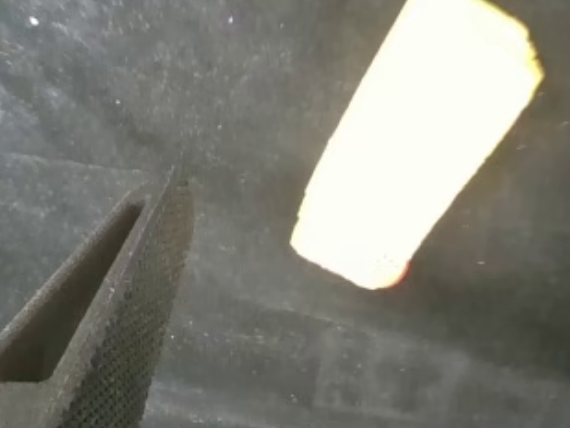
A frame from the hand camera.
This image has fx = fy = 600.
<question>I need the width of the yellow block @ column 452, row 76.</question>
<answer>1.2 inches</answer>
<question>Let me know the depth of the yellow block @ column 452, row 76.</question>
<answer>4.6 inches</answer>
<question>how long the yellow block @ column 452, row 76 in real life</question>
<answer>2.7 inches</answer>
